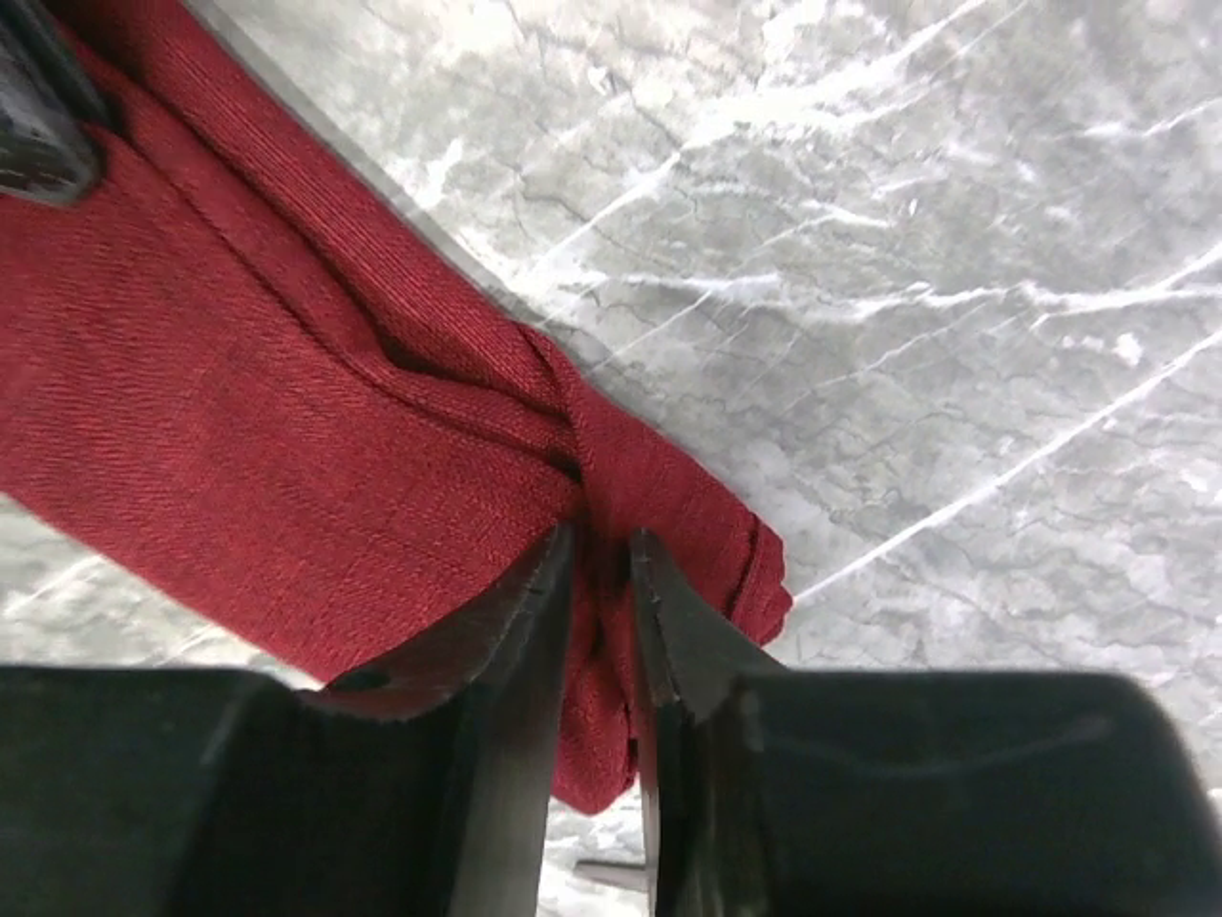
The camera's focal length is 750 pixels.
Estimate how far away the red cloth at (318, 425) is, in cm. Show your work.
True size ≈ 8.3 cm
Edge pixels: (170, 593), (453, 273)
Size in the image = √((453 - 170)² + (593 - 273)²) = 427 px
Depth = focal length × true size / size in the image = 750 × 8.3 / 427 = 14.6 cm
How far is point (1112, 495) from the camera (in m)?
0.188
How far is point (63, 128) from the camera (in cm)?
10.9
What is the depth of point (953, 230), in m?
0.154
